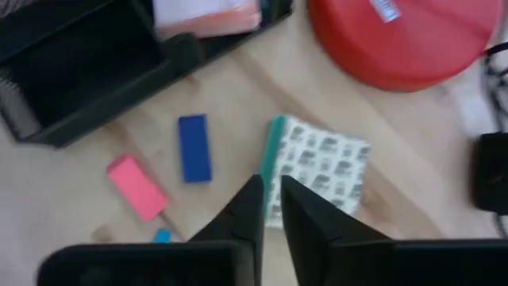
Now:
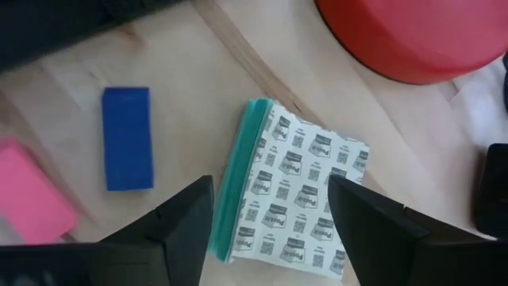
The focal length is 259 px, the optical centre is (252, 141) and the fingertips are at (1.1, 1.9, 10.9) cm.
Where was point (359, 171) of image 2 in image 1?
[362, 163]
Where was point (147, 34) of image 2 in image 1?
[201, 78]
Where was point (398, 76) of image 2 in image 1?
[389, 88]
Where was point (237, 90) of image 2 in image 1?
[264, 110]
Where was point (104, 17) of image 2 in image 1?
[174, 74]
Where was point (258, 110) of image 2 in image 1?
[279, 123]
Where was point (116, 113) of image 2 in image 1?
[187, 132]
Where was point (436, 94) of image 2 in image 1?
[427, 97]
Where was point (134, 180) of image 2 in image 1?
[201, 175]
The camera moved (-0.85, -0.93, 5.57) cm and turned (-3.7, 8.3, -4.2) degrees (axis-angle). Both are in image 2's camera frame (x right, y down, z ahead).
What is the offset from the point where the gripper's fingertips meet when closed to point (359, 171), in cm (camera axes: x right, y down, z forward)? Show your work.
In image 1: (362, 163)
Lens distortion: small
Corrected for the turn = (362, 163) rotated by (3.7, -8.3, 4.2) degrees = (318, 152)
Shift in x = 318 - 359 = -41 px
Pixels from centre = 318 - 252 = 66 px
Depth = (focal length * move right - pixels from centre * move ahead) / shift = (259 * (-0.85) - 66 * 5.57) / (-41) = (-220.15 - 367.62) / (-41) = -587.77 / (-41) = 14.3 cm
Right of the camera = (x - centre x) * depth / focal length = (359 - 252) * 14.3 / 259 = 5.9 cm
Down from the camera = (y - centre y) * depth / focal length = (171 - 141) * 14.3 / 259 = 1.7 cm
Offset = (right, down, depth) - fingertips = (5.9, 1.7, 14.3) - (1.1, 1.9, 10.9) = (4.8, -0.2, 3.4) cm
Would the fingertips close on that exact spot? no
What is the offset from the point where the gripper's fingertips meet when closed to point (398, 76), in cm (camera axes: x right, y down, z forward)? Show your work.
In image 1: (389, 88)
Lens distortion: small
Corrected for the turn = (389, 88) rotated by (3.7, -8.3, 4.2) degrees = (349, 83)
Shift in x = 349 - 398 = -49 px
Pixels from centre = 349 - 252 = 97 px
Depth = (focal length * move right - pixels from centre * move ahead) / shift = (259 * (-0.85) - 97 * 5.57) / (-49) = (-220.15 - 540.29) / (-49) = -760.44 / (-49) = 15.5 cm
Right of the camera = (x - centre x) * depth / focal length = (398 - 252) * 15.5 / 259 = 8.7 cm
Down from the camera = (y - centre y) * depth / focal length = (76 - 141) * 15.5 / 259 = -3.9 cm
Offset = (right, down, depth) - fingertips = (8.7, -3.9, 15.5) - (1.1, 1.9, 10.9) = (7.6, -5.8, 4.6) cm
Would the fingertips close on that exact spot? no
